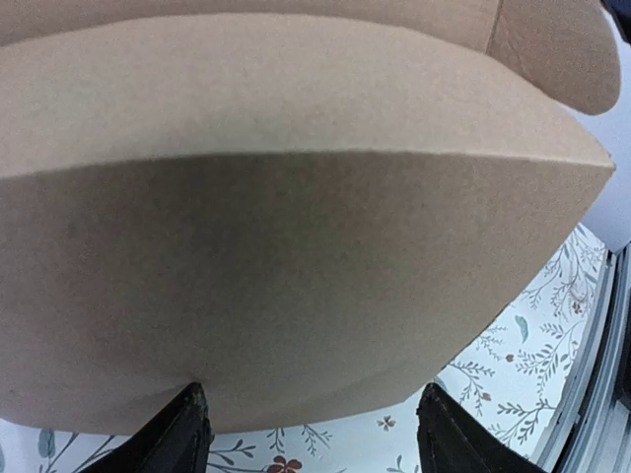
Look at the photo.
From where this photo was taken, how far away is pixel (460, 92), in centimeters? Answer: Close to 6.5 cm.
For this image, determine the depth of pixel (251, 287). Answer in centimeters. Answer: The camera is 6.3 cm from pixel (251, 287).
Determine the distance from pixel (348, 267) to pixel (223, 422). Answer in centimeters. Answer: 12.8 cm or so.
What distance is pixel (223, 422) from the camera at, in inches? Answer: It's roughly 5.7 in from the lens.
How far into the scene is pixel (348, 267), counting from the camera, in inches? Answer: 2.5 in.
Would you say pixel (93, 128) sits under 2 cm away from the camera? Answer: No.
